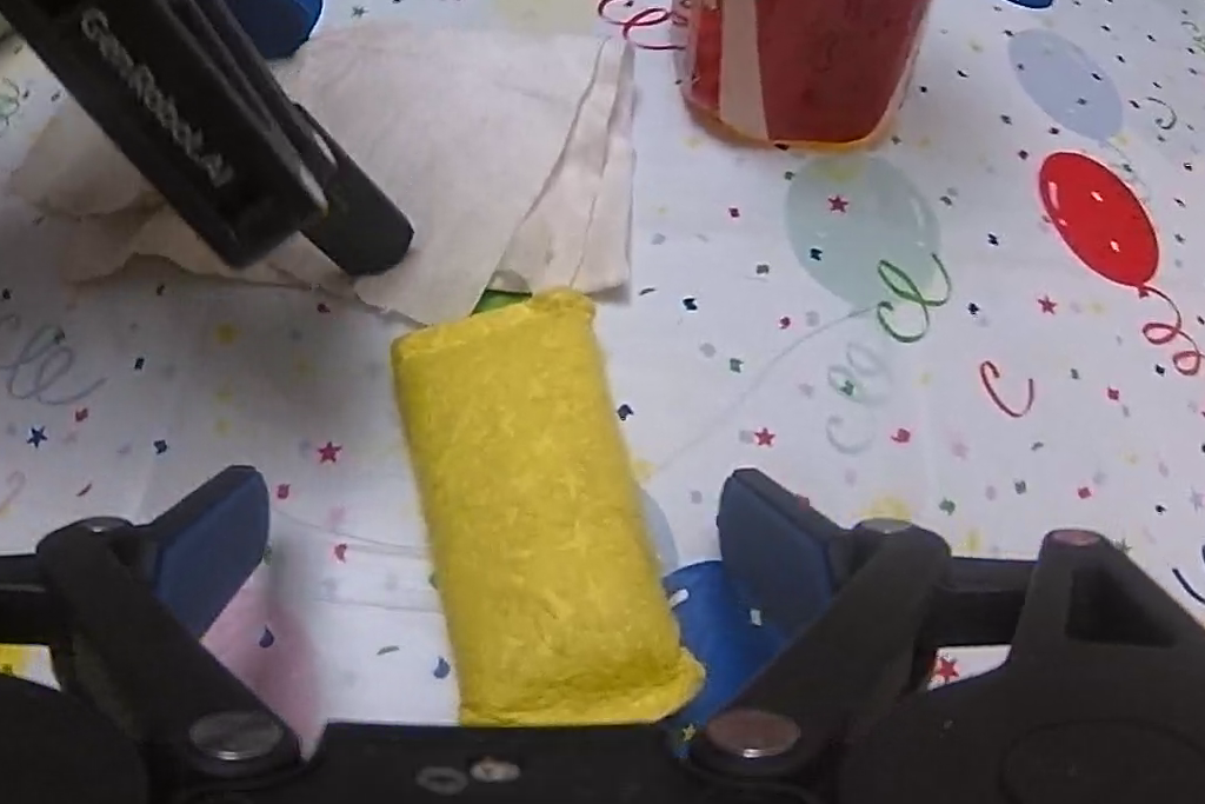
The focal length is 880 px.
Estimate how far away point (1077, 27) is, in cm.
27.2
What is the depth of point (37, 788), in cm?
4.6
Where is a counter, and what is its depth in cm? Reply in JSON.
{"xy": [1047, 418], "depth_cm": 18.1}
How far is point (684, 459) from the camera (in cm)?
18.1
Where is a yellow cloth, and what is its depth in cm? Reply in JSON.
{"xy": [544, 524], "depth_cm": 15.0}
